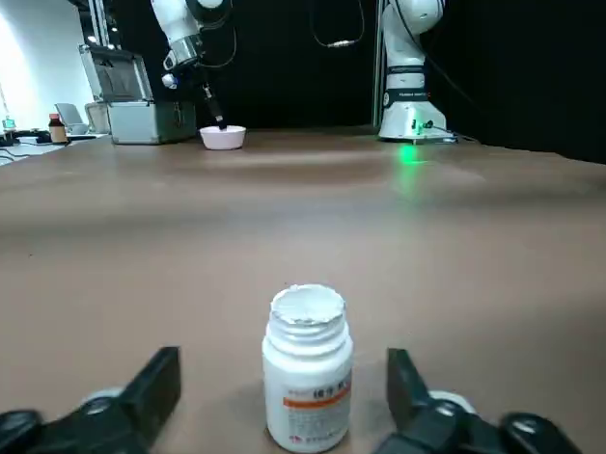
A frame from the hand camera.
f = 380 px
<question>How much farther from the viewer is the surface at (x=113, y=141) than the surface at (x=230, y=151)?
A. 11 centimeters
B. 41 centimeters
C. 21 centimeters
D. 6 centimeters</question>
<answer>C</answer>
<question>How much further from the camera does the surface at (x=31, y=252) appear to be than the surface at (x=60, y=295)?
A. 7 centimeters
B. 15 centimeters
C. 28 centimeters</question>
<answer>A</answer>
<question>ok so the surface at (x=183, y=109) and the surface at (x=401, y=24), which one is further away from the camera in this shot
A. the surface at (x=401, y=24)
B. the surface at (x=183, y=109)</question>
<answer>B</answer>
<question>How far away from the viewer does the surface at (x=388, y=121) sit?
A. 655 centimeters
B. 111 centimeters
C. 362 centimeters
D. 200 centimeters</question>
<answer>B</answer>
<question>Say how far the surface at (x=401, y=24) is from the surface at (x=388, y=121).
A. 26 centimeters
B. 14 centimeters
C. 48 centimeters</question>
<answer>A</answer>
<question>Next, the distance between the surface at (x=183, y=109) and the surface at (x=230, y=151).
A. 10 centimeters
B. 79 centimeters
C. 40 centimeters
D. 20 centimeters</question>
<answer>C</answer>
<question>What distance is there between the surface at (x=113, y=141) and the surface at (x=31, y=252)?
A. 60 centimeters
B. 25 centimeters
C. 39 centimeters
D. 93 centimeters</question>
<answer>D</answer>
